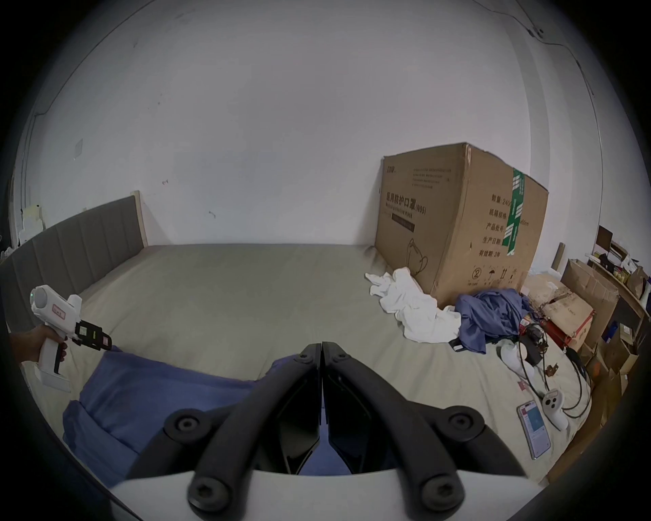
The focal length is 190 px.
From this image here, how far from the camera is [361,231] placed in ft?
3.432

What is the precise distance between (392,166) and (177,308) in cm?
100.7

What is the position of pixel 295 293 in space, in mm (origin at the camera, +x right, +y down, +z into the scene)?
(-95, 103, 594)

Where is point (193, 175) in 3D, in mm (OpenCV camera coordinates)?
(-739, -476, 845)

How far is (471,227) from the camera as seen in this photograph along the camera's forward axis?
1.355ft

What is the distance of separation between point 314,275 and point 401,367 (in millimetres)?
447

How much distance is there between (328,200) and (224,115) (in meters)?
0.746

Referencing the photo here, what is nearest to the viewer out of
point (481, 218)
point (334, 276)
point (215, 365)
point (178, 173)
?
point (215, 365)

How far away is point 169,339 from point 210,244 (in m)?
0.728

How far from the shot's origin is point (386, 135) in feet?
2.731

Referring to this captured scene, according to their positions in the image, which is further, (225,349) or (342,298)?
(342,298)

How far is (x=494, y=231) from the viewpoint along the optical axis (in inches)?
16.47

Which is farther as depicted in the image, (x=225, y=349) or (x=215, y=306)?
(x=215, y=306)

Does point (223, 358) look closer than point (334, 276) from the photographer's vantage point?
Yes

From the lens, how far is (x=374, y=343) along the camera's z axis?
41.8 centimetres

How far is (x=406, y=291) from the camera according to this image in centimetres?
54.9

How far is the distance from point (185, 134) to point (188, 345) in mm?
1091

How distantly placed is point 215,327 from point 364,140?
1.006 meters

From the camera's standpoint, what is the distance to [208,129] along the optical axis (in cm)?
74.8

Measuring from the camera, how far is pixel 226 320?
45.4 centimetres

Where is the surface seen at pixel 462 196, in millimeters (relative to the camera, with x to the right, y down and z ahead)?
(339, -159, 382)

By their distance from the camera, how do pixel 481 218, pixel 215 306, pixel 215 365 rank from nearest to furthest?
pixel 215 365, pixel 481 218, pixel 215 306

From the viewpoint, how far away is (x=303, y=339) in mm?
422
